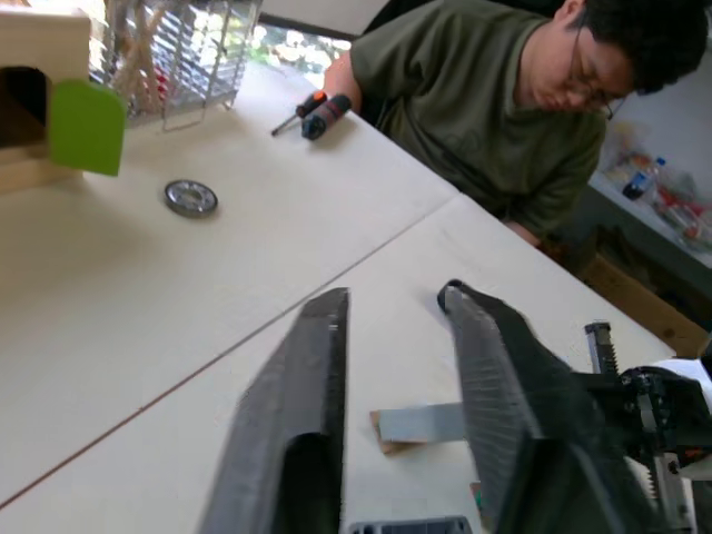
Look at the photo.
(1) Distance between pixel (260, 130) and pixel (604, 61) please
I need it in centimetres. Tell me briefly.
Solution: Roughly 50.2 cm in a straight line.
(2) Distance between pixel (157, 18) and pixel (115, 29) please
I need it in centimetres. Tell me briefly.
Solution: Roughly 3.6 cm in a straight line.
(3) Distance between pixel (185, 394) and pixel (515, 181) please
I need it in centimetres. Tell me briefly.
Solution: Roughly 76.3 cm in a straight line.
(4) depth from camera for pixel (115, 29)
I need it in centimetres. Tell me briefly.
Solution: Depth: 33.3 cm.
